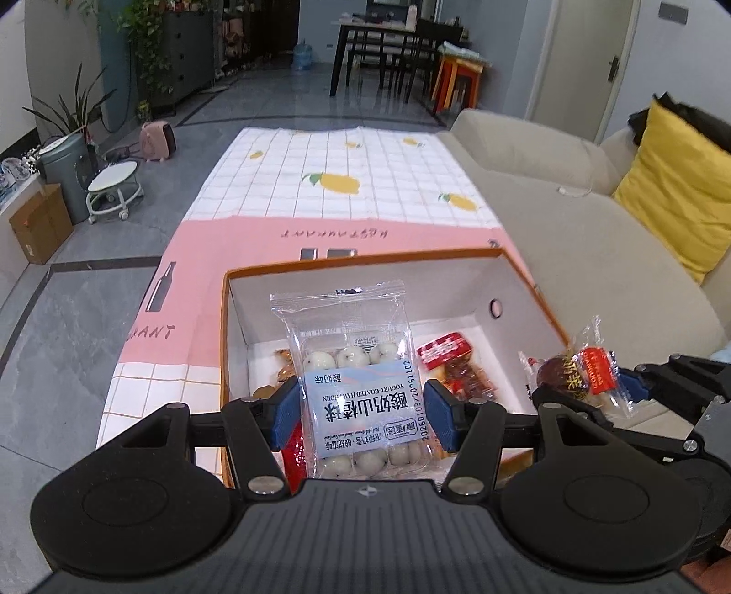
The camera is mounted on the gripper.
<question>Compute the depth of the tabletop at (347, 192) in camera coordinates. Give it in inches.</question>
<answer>24.4 inches</answer>
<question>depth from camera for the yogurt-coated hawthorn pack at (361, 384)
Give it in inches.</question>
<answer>5.8 inches</answer>
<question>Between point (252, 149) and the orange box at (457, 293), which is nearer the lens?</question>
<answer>The orange box at (457, 293)</answer>
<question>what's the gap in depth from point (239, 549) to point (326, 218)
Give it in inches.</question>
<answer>20.2 inches</answer>
